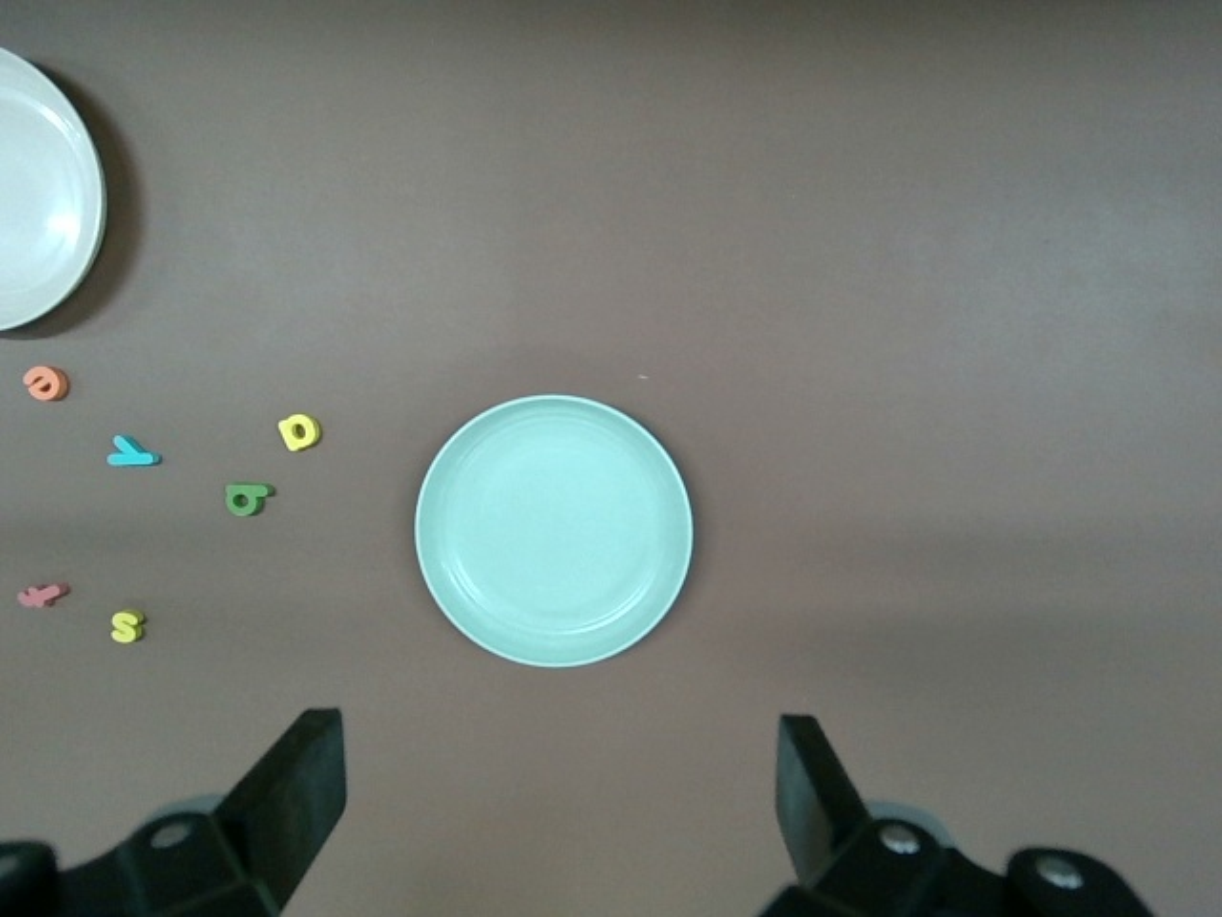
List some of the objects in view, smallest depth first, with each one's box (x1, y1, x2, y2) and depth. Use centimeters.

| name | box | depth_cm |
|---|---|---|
| white plate | [0, 50, 105, 331] | 52.9 |
| turquoise plate | [416, 395, 693, 667] | 54.8 |
| orange letter | [23, 365, 69, 401] | 54.8 |
| yellow letter | [279, 413, 321, 451] | 55.2 |
| yellow letter | [111, 609, 145, 644] | 56.5 |

